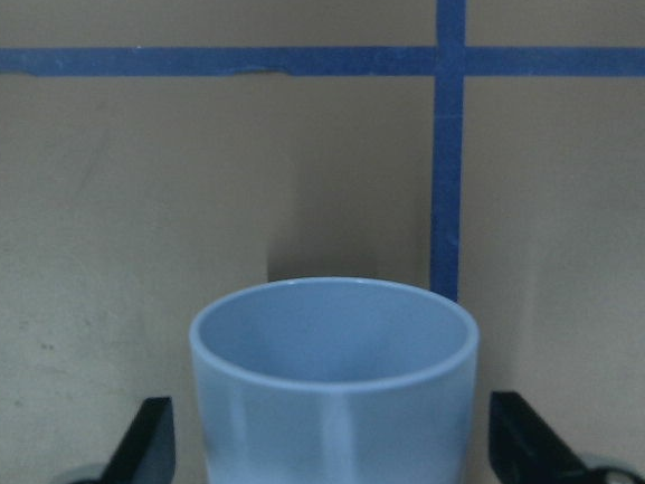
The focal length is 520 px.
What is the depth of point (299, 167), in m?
0.183
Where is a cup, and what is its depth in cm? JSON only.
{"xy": [370, 363], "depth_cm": 17.9}
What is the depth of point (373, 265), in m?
0.186
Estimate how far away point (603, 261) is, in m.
0.183
